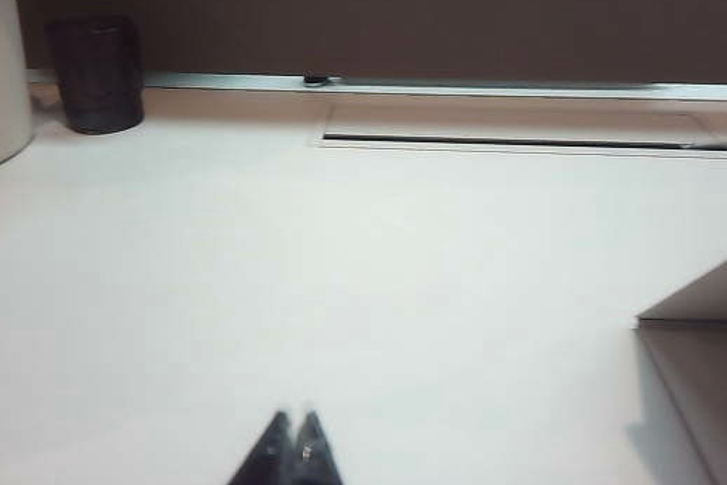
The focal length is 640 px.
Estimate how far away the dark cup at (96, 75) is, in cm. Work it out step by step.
Physical size ≈ 10.6 cm
Endpoints: (90, 18), (103, 132)
Apparent size = √((103 - 90)² + (132 - 18)²) = 115 px
Depth = focal length × physical size / apparent size = 640 × 10.6 / 115 = 59.0 cm
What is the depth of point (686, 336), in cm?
35.6
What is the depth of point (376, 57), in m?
0.69
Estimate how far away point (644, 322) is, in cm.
36.4
